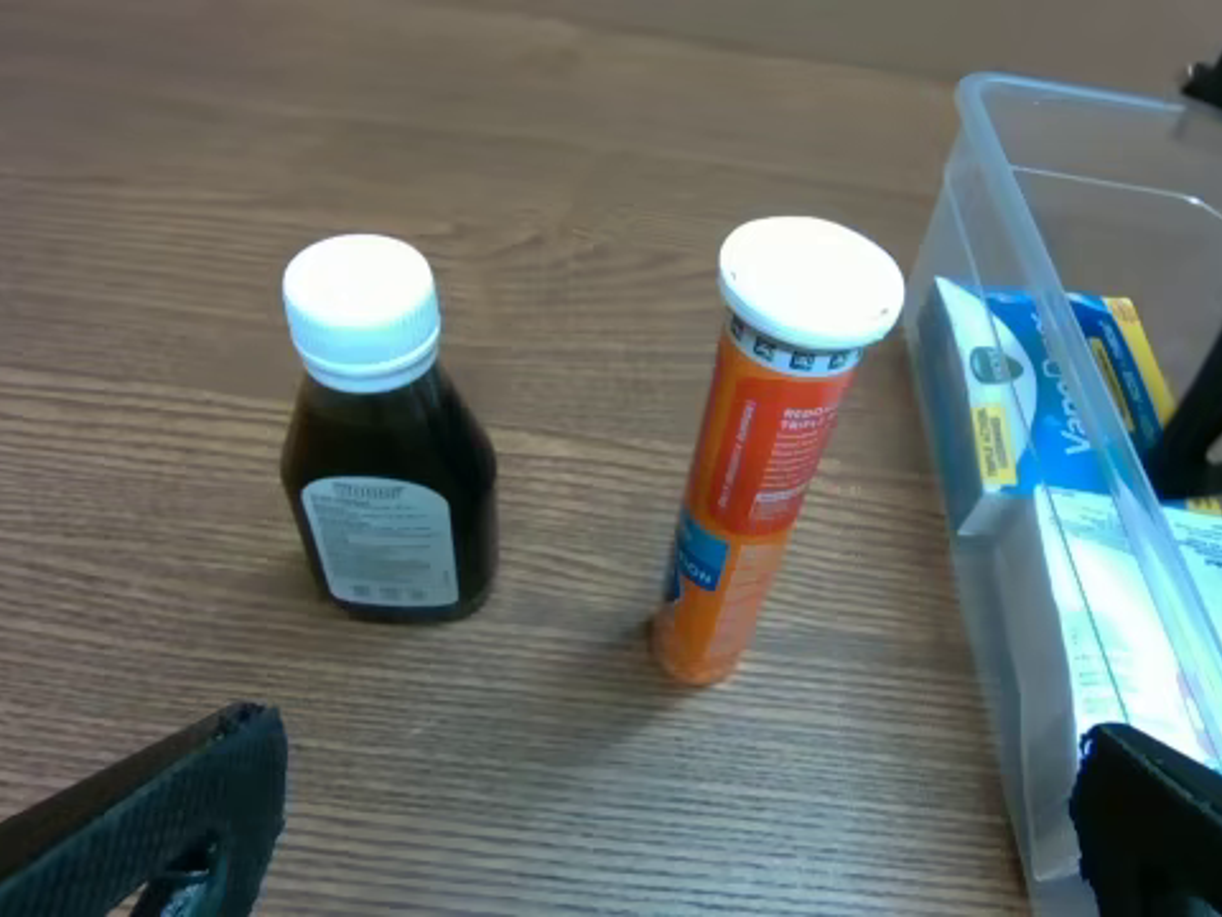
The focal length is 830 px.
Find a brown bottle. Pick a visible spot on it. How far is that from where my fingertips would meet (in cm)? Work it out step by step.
Where the fingertips would meet: at (669, 754), depth ≈ 9.5 cm
Brown bottle: at (388, 454), depth ≈ 18.6 cm
Forward = object depth - fingertip depth = 18.6 - 9.5 = 9.1 cm
Right of the fingertips ≈ -6.4 cm
Down from the fingertips ≈ -3.5 cm
Straight-line distance = √(forward² + right² + down²) = √(9.1² + (-6.4)² + (-3.5)²) = 11.7 cm
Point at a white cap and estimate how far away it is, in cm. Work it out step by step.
Pixel: (360, 291)
Edge pixels: (361, 235), (361, 390)
Apparent size = 390 - 235 = 155 px
Real size ≈ 3.3 cm
Distance from the camera = focal length · real size / apparent size = 830 · 3.3 / 155 = 17.7 cm
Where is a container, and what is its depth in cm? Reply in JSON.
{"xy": [813, 284], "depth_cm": 14.4}
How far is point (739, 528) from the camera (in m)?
0.18
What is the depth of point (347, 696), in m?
0.22
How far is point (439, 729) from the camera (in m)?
0.22
